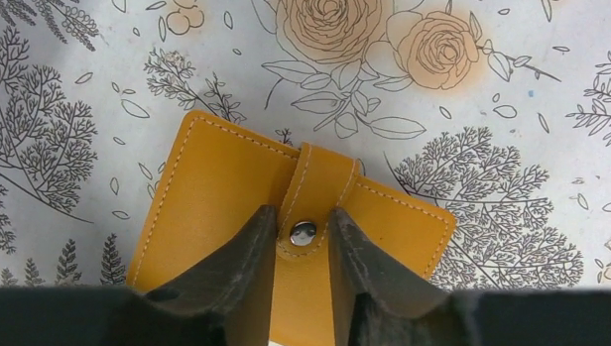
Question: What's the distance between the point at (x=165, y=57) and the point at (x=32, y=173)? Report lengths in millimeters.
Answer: 71mm

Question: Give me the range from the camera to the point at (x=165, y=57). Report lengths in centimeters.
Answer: 15.2cm

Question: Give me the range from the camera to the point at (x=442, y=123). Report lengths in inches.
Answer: 6.2in

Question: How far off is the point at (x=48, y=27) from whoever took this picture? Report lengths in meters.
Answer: 0.149m

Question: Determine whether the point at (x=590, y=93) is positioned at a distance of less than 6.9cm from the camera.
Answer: no

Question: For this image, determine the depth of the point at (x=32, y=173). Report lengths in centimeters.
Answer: 16.6cm

